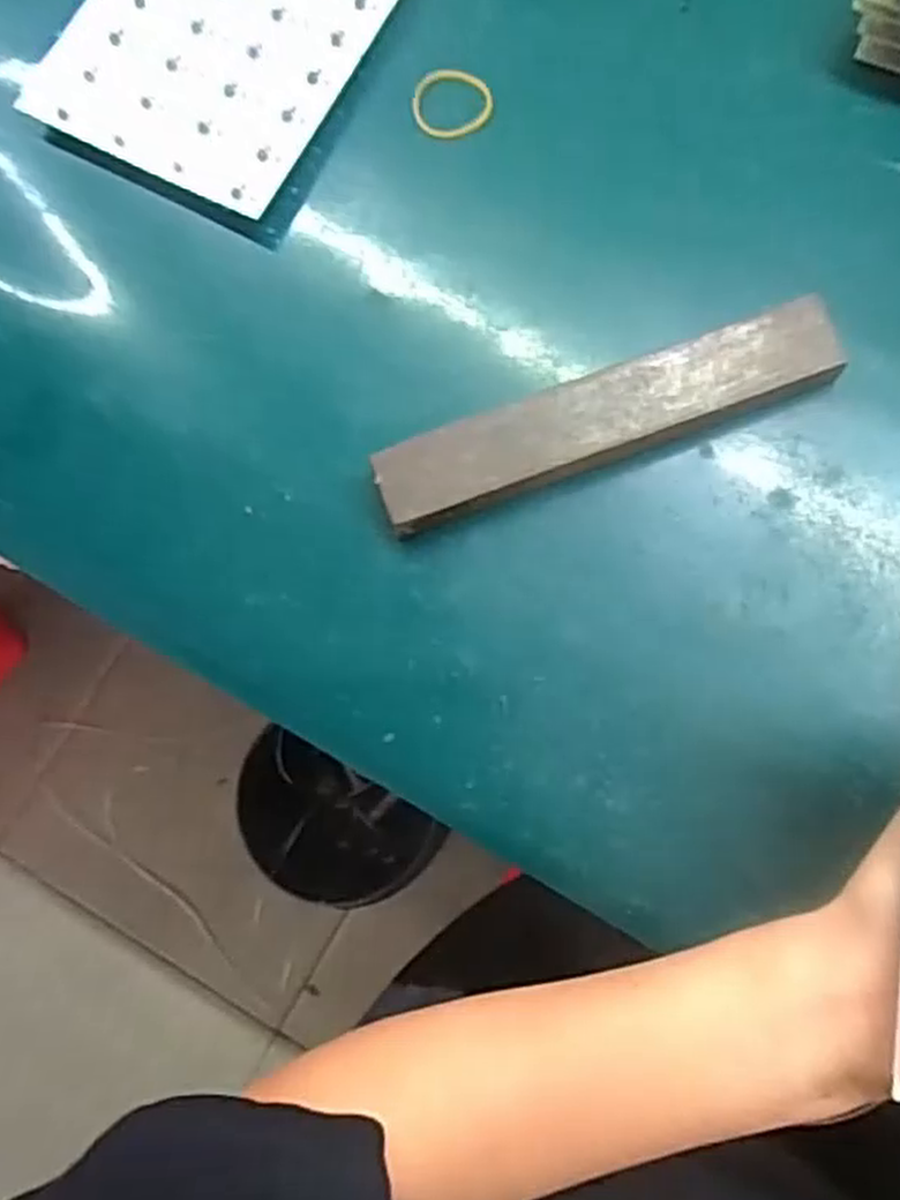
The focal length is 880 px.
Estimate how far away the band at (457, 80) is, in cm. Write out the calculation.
Opposite edges: (410, 104), (494, 104)
Physical size ≈ 3.7 cm
Apparent size = 494 - 410 = 84 px
Distance = focal length · physical size / apparent size = 880 · 3.7 / 84 = 38.8 cm
